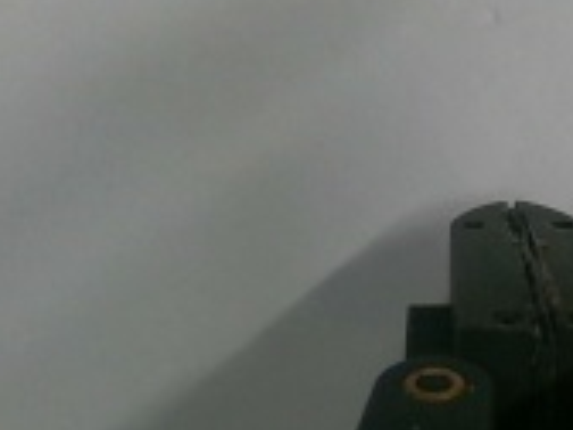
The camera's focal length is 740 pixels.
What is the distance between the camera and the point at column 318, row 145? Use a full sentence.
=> The point at column 318, row 145 has a depth from the camera of 12 cm.
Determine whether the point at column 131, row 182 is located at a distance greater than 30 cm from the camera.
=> no
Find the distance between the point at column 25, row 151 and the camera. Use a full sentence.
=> From the viewpoint of this photo, the point at column 25, row 151 is 13 cm away.
